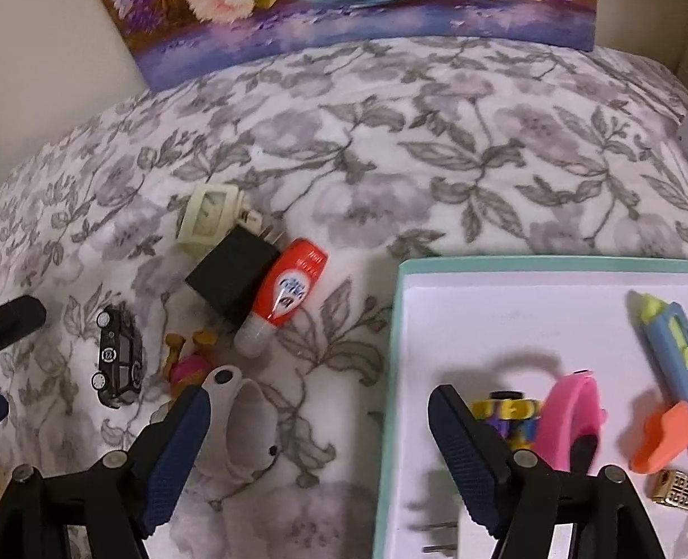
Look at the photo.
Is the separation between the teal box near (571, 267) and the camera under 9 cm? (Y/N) N
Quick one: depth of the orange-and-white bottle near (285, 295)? approx. 18.8 cm
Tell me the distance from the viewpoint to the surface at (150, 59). approx. 33.2 cm
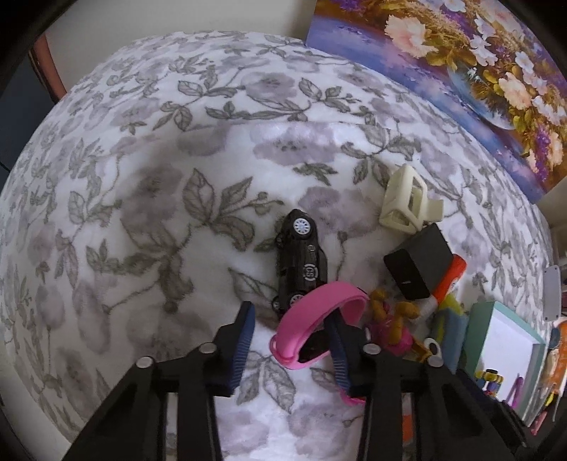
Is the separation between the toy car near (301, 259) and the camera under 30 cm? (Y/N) Y
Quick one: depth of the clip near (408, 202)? approx. 14.2 cm
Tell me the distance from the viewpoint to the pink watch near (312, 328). approx. 9.8 cm
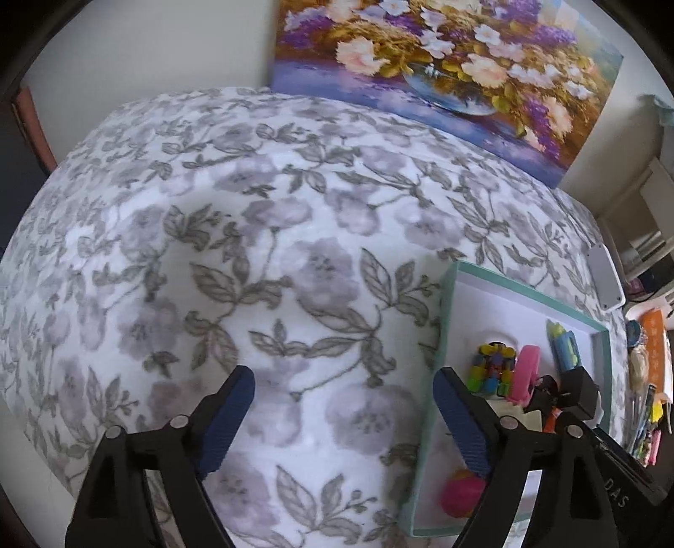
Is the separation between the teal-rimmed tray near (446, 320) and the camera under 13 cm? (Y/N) N
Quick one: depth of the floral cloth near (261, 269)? approx. 21.3 cm
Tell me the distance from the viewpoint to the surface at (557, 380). approx. 20.4 cm
